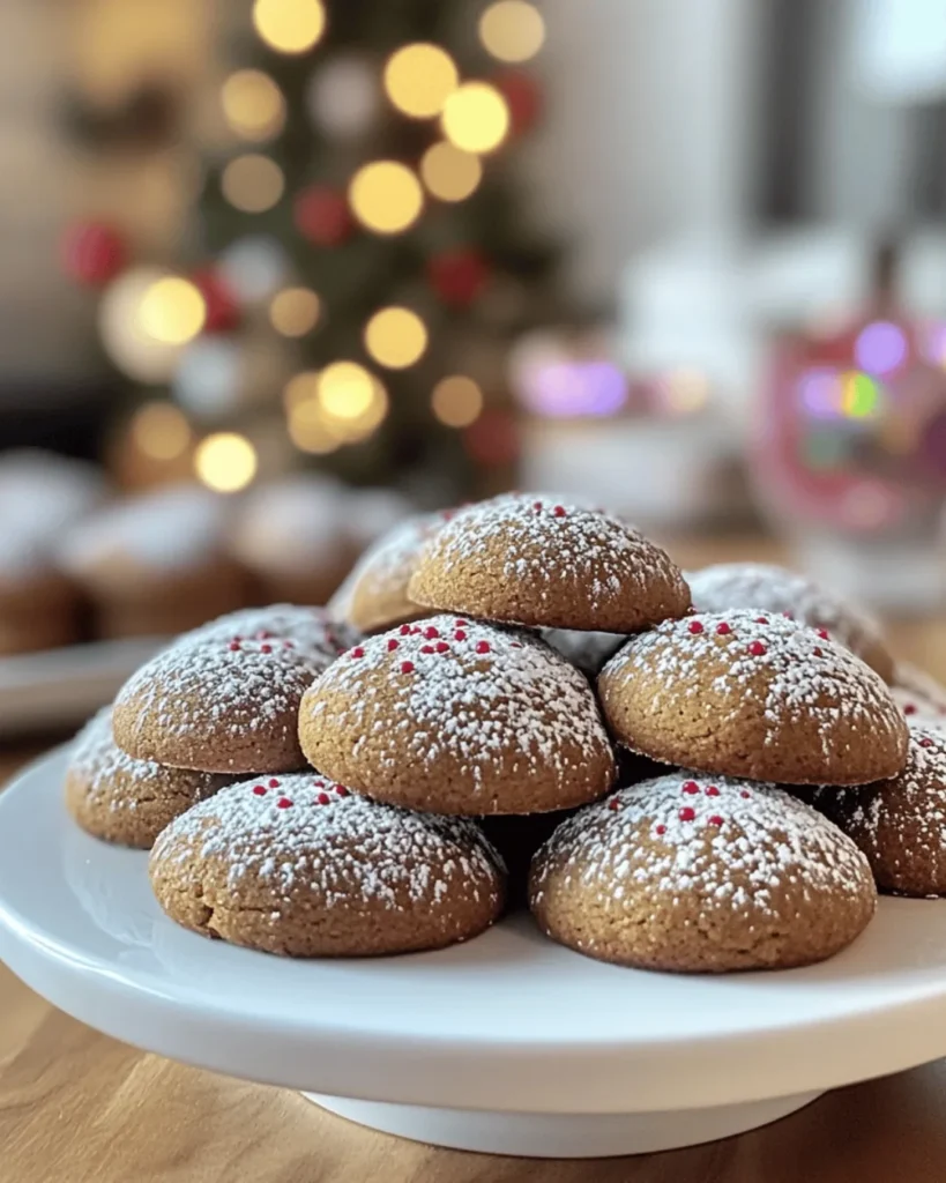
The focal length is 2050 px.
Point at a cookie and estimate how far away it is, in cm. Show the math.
Location: (326, 872)
Edge pixels: (153, 857), (503, 886)
Size in pixels = √((503 − 153)² + (886 − 857)²) = 351 px
True size ≈ 6.4 cm
Depth = focal length × true size ÷ size in pixels = 2050 × 6.4 ÷ 351 = 37.4 cm
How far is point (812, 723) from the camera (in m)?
0.381
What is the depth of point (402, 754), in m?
0.379
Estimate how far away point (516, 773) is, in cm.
37.9
